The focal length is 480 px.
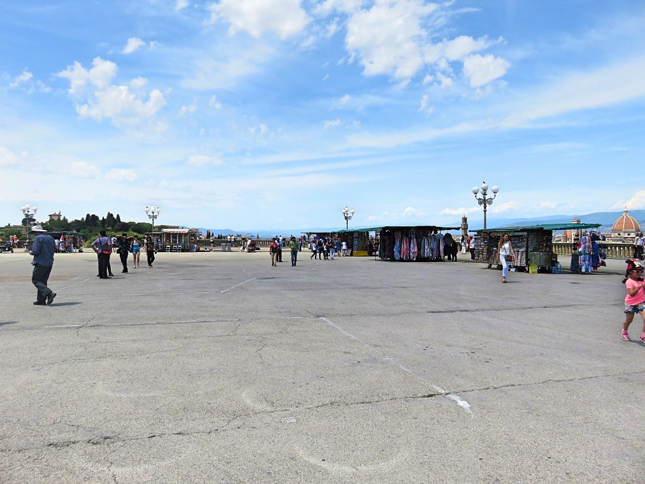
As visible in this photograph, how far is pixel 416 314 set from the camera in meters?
9.84

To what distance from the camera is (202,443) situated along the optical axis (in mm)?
3686

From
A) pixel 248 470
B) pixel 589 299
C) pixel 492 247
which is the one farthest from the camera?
pixel 492 247

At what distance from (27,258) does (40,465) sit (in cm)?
3505

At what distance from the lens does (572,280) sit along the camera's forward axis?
57.4 feet

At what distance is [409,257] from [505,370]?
2578 cm

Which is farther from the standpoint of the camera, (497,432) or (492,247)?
(492,247)

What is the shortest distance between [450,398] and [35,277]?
9.83 meters

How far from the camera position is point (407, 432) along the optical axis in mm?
3928

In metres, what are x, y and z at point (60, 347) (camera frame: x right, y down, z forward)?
(-3.68, 1.48, 6.77)

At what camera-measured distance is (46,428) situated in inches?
154

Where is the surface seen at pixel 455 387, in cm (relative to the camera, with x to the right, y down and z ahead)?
(139, 153, 506)

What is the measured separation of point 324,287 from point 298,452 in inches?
453

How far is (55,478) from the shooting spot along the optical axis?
3.18 metres

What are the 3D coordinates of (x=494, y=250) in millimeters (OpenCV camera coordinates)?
(8589, 424, 24031)

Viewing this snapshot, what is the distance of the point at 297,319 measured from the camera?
9.20 metres

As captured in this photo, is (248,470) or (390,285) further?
(390,285)

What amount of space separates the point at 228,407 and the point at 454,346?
376 centimetres

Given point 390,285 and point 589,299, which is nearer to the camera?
point 589,299

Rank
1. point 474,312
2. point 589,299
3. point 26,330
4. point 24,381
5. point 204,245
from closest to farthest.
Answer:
point 24,381 → point 26,330 → point 474,312 → point 589,299 → point 204,245

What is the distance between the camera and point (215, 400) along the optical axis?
4594mm

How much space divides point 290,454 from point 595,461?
7.19 ft

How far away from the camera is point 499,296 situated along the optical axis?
12859 millimetres
